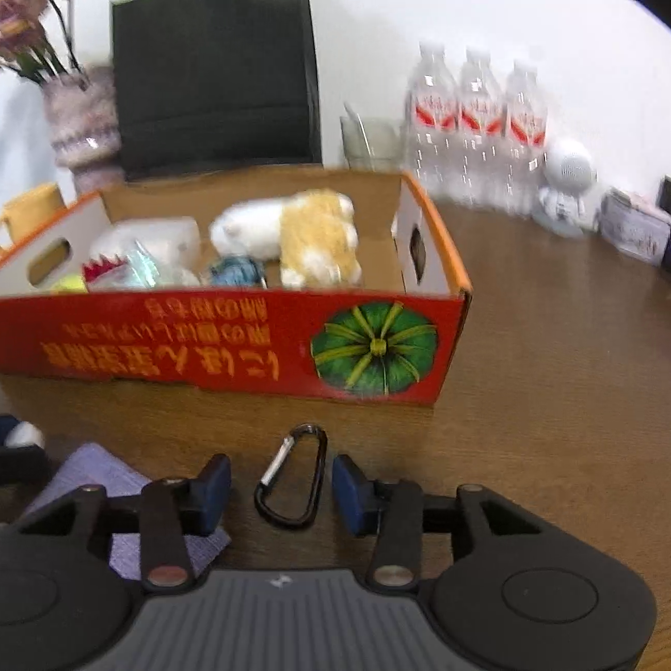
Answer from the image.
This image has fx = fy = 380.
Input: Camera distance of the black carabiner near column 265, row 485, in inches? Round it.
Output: 7 inches
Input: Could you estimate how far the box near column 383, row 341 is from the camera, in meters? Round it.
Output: 0.17 meters
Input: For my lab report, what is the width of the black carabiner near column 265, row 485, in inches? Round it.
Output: 1 inch
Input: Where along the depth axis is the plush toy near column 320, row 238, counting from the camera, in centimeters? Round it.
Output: 25 centimeters
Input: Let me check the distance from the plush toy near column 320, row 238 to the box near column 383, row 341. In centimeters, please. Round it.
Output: 11 centimeters
